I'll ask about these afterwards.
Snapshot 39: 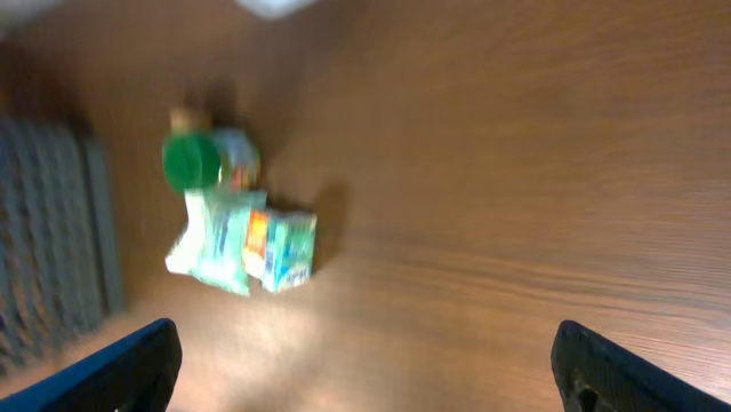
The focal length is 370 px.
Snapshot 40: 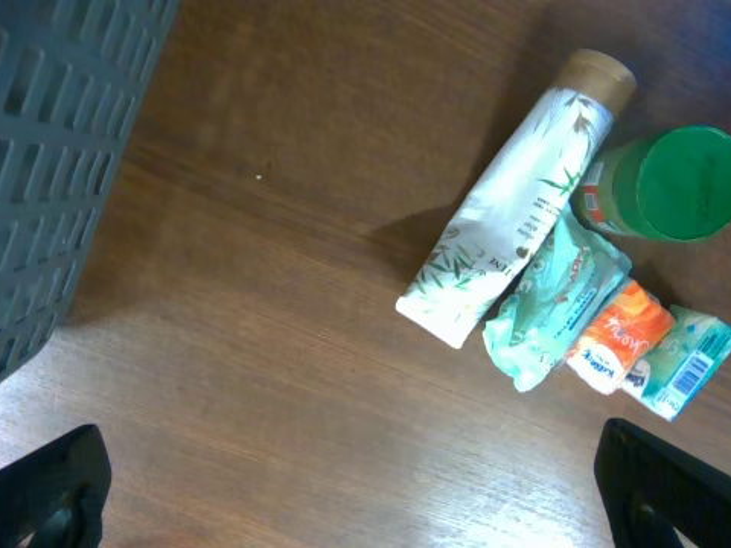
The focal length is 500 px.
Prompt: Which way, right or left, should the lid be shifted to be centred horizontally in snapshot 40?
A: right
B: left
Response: B

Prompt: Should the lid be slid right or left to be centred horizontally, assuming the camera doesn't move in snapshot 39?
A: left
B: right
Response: B

